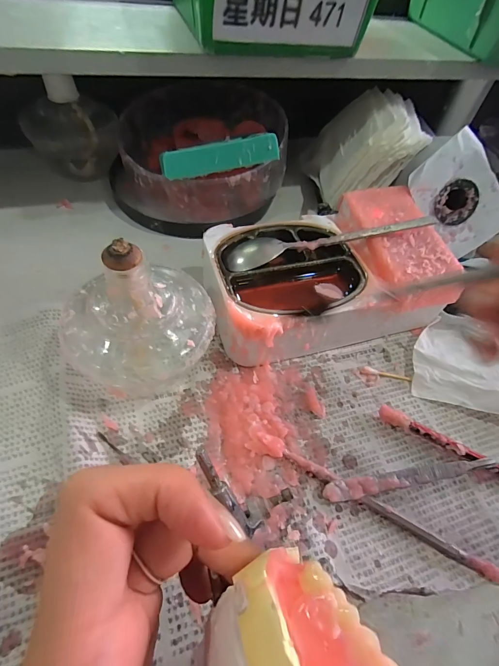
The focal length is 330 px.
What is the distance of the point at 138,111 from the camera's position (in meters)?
0.39

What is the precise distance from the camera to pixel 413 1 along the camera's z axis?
397 mm

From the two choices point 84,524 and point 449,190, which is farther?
point 449,190

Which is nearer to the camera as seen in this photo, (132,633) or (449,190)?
(132,633)

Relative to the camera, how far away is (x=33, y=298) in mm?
279

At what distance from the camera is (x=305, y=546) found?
19.2 centimetres

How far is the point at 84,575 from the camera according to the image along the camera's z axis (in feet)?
0.26

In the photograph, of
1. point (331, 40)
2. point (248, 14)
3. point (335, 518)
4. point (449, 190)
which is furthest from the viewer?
point (449, 190)

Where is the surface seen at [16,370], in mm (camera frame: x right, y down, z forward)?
(-164, 26, 235)

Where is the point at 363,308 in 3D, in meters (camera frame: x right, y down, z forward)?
(0.082, -0.018, 0.240)

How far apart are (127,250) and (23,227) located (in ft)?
0.76

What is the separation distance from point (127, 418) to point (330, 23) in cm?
33.6

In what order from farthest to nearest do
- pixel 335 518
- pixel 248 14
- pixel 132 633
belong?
pixel 248 14
pixel 335 518
pixel 132 633

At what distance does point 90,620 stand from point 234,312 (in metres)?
0.17

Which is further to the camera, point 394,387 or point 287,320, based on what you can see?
point 394,387

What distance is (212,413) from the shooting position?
0.23 m

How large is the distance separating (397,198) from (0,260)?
14.18 inches

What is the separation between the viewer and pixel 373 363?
27.4 cm

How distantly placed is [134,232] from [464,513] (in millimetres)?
361

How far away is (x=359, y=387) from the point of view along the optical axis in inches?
10.24

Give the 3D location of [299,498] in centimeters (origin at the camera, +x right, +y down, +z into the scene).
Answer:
(3.1, 10.3, 20.8)

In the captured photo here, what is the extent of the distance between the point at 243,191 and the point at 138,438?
26.6cm

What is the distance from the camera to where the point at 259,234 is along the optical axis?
279 millimetres
